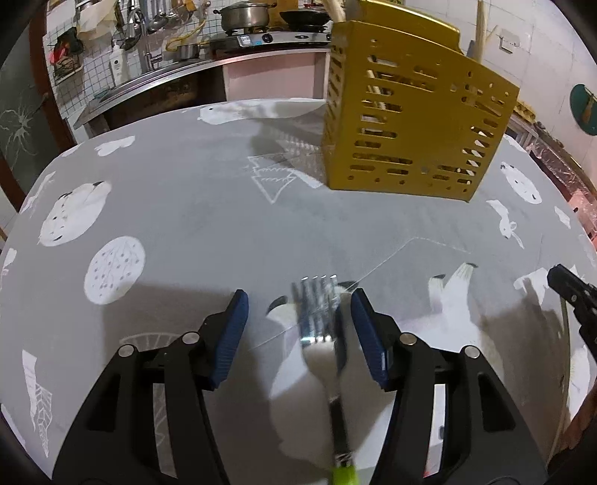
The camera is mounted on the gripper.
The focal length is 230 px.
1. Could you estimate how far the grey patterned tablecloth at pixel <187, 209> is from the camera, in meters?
0.162
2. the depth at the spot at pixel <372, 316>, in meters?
0.092
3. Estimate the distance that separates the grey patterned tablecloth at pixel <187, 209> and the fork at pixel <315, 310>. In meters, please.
0.120
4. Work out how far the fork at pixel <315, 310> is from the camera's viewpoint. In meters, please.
0.122
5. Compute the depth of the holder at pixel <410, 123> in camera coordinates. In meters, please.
0.133
